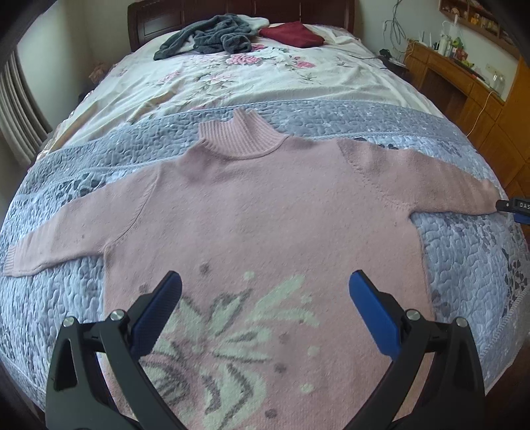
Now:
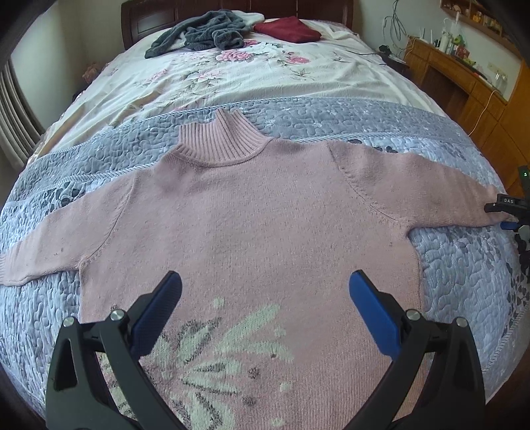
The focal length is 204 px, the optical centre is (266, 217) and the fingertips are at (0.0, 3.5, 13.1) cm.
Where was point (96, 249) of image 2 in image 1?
[122, 234]
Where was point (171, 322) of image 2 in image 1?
[203, 296]
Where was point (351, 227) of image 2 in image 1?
[361, 210]
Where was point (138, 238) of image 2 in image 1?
[167, 223]
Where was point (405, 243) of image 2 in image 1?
[408, 223]
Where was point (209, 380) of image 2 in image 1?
[241, 349]
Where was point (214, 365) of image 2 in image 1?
[246, 335]
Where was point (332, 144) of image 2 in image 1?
[341, 141]
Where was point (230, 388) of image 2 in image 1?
[261, 356]
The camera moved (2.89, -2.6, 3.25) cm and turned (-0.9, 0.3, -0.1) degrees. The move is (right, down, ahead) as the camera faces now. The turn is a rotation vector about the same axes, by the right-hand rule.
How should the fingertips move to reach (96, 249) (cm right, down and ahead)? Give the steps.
In image 1: (122, 234)
Lens distortion: too large to triangulate
Depth ≈ 21.6 cm
Right of the camera ≈ -24.6 cm
Down from the camera ≈ 4.7 cm
From the fingertips = (right, down, depth) − fingertips = (-24.6, 4.7, 21.6) − (0.0, 3.5, 13.1) = (-24.6, 1.2, 8.5) cm
Is that point where the fingertips would close? no
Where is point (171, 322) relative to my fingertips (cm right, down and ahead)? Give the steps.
In image 1: (203, 296)
Lens distortion: too large to triangulate
Depth ≈ 17.8 cm
Right of the camera ≈ -10.1 cm
Down from the camera ≈ 11.2 cm
From the fingertips = (right, down, depth) − fingertips = (-10.1, 11.2, 17.8) − (0.0, 3.5, 13.1) = (-10.1, 7.7, 4.7) cm
Is that point where the fingertips would close? no
